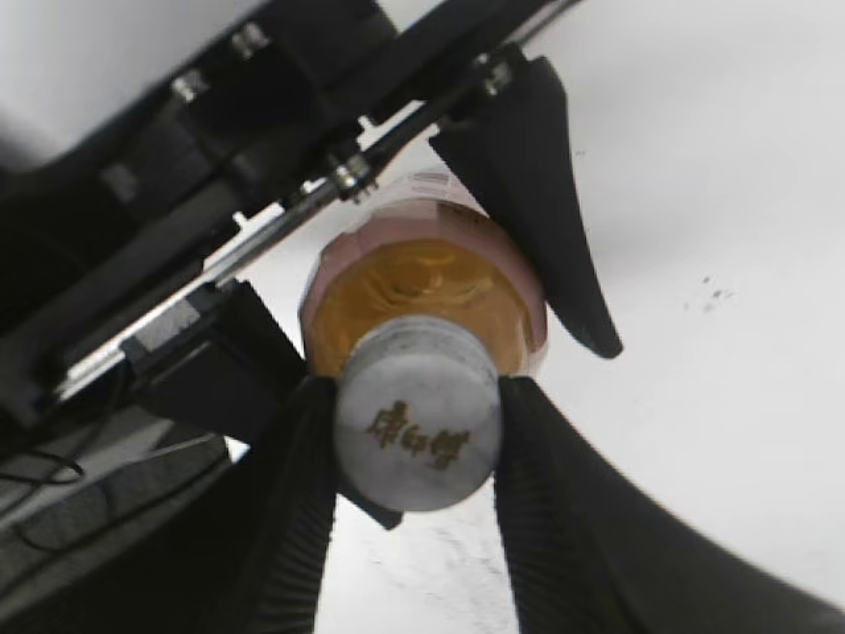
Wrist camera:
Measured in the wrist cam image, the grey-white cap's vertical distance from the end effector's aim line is 1 cm up.
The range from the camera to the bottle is 14 cm.
